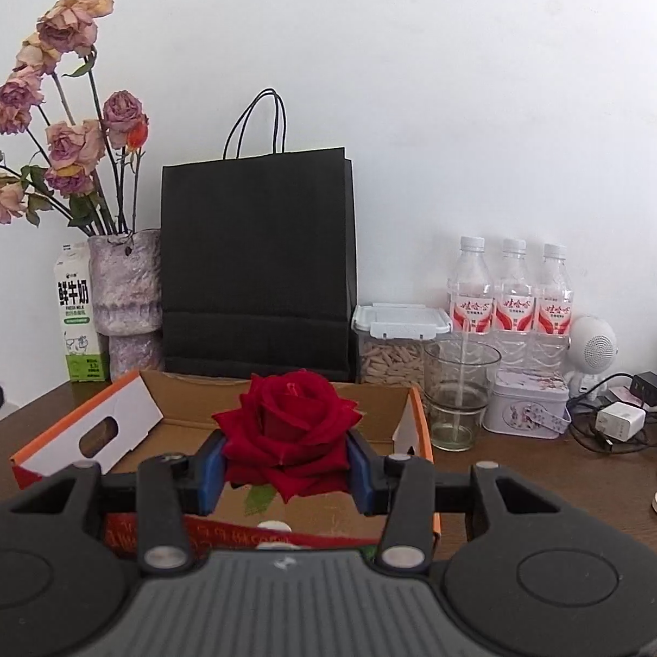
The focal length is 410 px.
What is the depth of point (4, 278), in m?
0.755
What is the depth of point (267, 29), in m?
0.477
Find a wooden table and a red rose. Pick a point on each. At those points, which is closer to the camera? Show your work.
Wooden table: at (575, 476), depth ≈ 32.7 cm
Red rose: at (288, 429), depth ≈ 12.1 cm
Comparison: 12.1 < 32.7
Closer to the camera: red rose
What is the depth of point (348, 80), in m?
0.479
